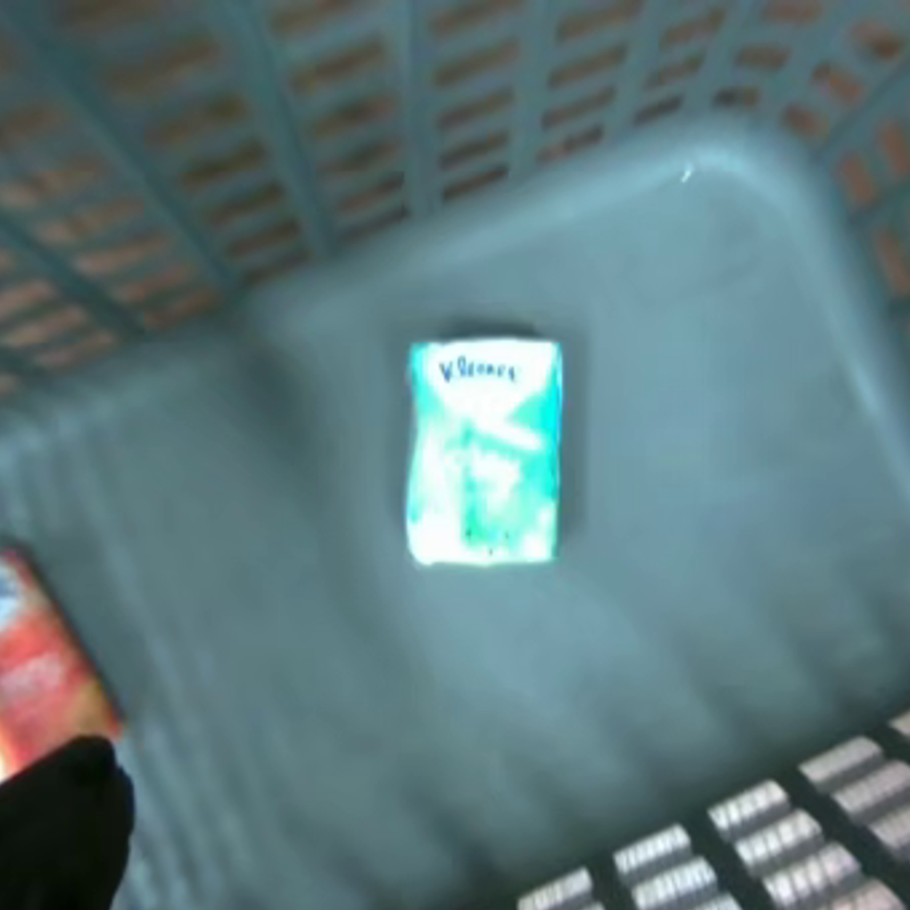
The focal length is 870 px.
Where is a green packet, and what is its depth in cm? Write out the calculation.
Pixel: (483, 378)
Edge pixels: (482, 564), (486, 342)
Size in the image = √((486 - 482)² + (564 - 342)²) = 222 px
Real size ≈ 7.4 cm
Depth = focal length · real size / size in the image = 870 · 7.4 / 222 = 29.0 cm
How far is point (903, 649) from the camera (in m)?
0.321
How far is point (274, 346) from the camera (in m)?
0.313
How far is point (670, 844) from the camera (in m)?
0.291
